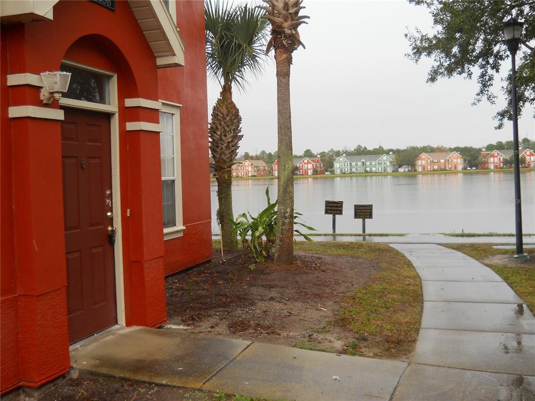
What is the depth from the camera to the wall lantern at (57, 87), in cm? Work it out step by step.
Edges: (49, 71), (49, 104)
Actual size across the view ≈ 28.2 cm
Size in pixels = 104 - 71 = 33 px
Focal length ≈ 490 px
Distance = focal length × actual size / size in pixels = 490 × 28.2 / 33 = 418.7 cm
